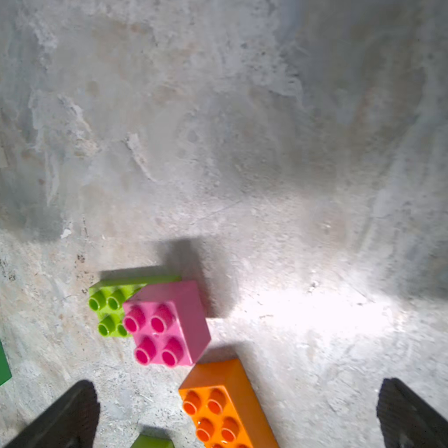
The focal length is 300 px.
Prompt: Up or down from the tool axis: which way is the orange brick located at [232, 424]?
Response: Down.

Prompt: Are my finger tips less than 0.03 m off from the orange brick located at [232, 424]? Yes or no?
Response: No.

